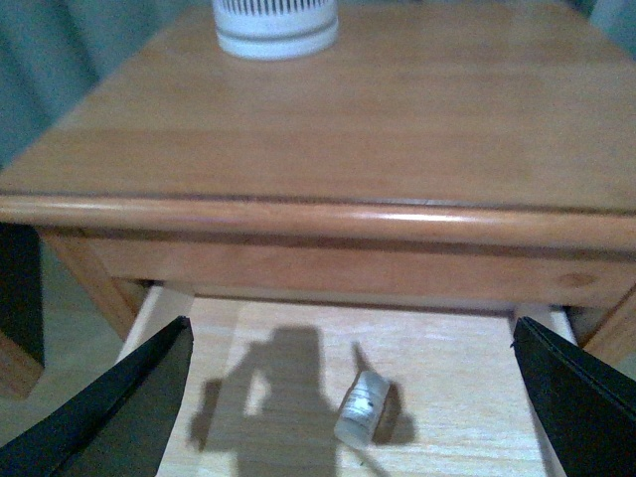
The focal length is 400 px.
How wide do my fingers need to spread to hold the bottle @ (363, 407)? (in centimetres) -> 3.2 cm.
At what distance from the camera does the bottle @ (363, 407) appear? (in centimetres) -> 31.3 cm.
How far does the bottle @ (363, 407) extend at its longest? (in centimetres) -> 6.1 cm.
